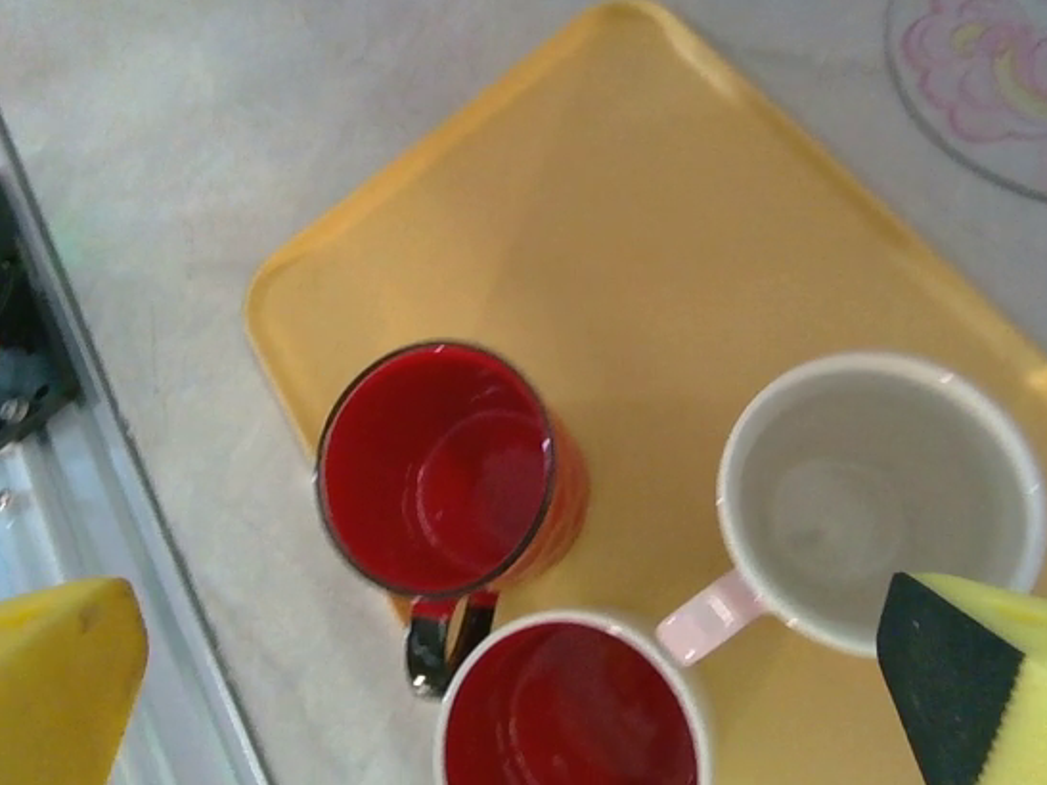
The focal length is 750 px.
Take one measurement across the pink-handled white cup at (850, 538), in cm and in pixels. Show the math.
Actual size ≈ 8.0 cm
Edge pixels: (843, 355), (856, 653)
Apparent size = √((856 - 843)² + (653 - 355)²) = 298 px
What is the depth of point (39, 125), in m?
0.504
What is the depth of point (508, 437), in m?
0.337
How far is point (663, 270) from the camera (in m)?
0.345
